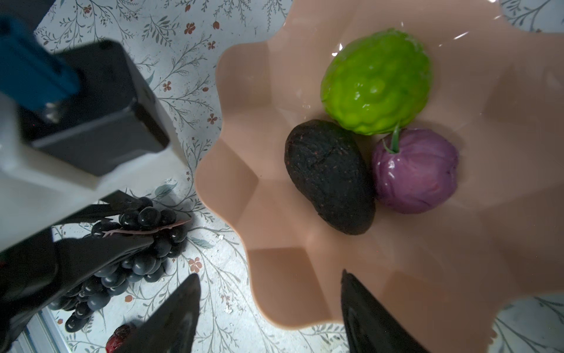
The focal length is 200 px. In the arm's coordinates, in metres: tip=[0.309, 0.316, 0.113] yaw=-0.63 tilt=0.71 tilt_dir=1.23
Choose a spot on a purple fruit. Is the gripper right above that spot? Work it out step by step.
Purple fruit: pixel (414, 174)
Where the gripper would land: (287, 259)
Offset right in the picture ≈ 0.085 m
Offset up in the picture ≈ 0.053 m
Picture right, in the arm's axes = (cos(yaw), sin(yaw)) = (cos(-0.63), sin(-0.63)) = (0.808, -0.589)
Picture up, in the arm's axes = (-sin(yaw), cos(yaw)) = (0.589, 0.808)
Move = offset right × picture right + offset up × picture up = 0.085 × (0.808, -0.589) + 0.053 × (0.589, 0.808) = (0.100, -0.007) m
Target = tip + move = (0.309, 0.316) + (0.100, -0.007) = (0.409, 0.309) m
Length of the move = √(0.100² + (-0.007)²) = 0.100 m
Lined up (within 0.02 m)? 0.100 ≥ 0.02, so no
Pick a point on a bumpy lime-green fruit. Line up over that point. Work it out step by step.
Bumpy lime-green fruit: pixel (379, 77)
Where the gripper would land: (287, 259)
Offset right in the picture ≈ 0.064 m
Offset up in the picture ≈ 0.106 m
Picture right, in the arm's axes = (cos(yaw), sin(yaw)) = (cos(-0.63), sin(-0.63)) = (0.808, -0.589)
Picture up, in the arm's axes = (-sin(yaw), cos(yaw)) = (0.589, 0.808)
Move = offset right × picture right + offset up × picture up = 0.064 × (0.808, -0.589) + 0.106 × (0.589, 0.808) = (0.114, 0.048) m
Target = tip + move = (0.309, 0.316) + (0.114, 0.048) = (0.423, 0.364) m
Length of the move = √(0.114² + 0.048²) = 0.124 m
Lined up before the move (within 0.02 m)? 0.124 ≥ 0.02, so no
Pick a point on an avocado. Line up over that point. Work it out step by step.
Avocado: pixel (326, 166)
Where the gripper would land: (287, 259)
Offset right in the picture ≈ 0.030 m
Offset up in the picture ≈ 0.062 m
Picture right, in the arm's axes = (cos(yaw), sin(yaw)) = (cos(-0.63), sin(-0.63)) = (0.808, -0.589)
Picture up, in the arm's axes = (-sin(yaw), cos(yaw)) = (0.589, 0.808)
Move = offset right × picture right + offset up × picture up = 0.030 × (0.808, -0.589) + 0.062 × (0.589, 0.808) = (0.061, 0.032) m
Target = tip + move = (0.309, 0.316) + (0.061, 0.032) = (0.370, 0.348) m
Length of the move = √(0.061² + 0.032²) = 0.069 m
Lined up before the move (within 0.02 m)? 0.069 ≥ 0.02, so no
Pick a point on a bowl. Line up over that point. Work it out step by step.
Bowl: pixel (443, 264)
Where the gripper would land: (287, 259)
Offset right in the picture ≈ 0.106 m
Offset up in the picture ≈ -0.001 m
Picture right, in the arm's axes = (cos(yaw), sin(yaw)) = (cos(-0.63), sin(-0.63)) = (0.808, -0.589)
Picture up, in the arm's axes = (-sin(yaw), cos(yaw)) = (0.589, 0.808)
Move = offset right × picture right + offset up × picture up = 0.106 × (0.808, -0.589) + (-0.001) × (0.589, 0.808) = (0.085, -0.063) m
Target = tip + move = (0.309, 0.316) + (0.085, -0.063) = (0.394, 0.253) m
Length of the move = √(0.085² + (-0.063)²) = 0.106 m
Lined up before the move (within 0.02 m)? 0.106 ≥ 0.02, so no
